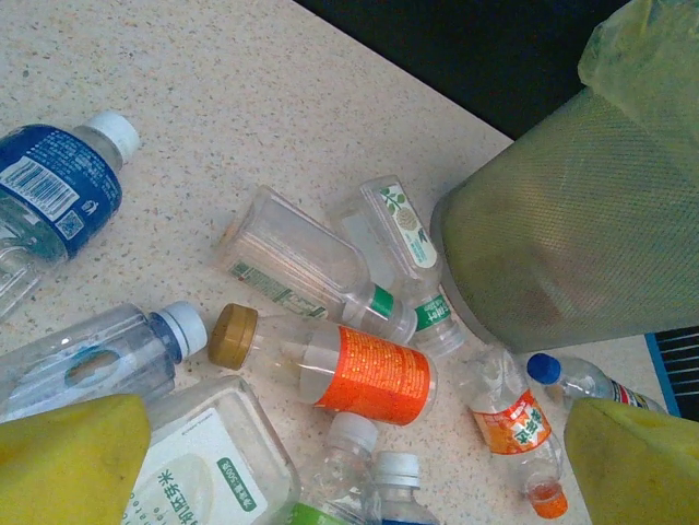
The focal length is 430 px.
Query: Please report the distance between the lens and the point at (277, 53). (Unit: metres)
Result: 0.435 metres
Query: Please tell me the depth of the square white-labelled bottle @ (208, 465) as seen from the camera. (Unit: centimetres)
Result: 21.1 centimetres
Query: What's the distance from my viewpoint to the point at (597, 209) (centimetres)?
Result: 32.0 centimetres
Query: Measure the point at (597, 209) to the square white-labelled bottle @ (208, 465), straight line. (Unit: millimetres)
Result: 315 millimetres
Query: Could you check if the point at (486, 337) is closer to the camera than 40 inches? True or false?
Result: true
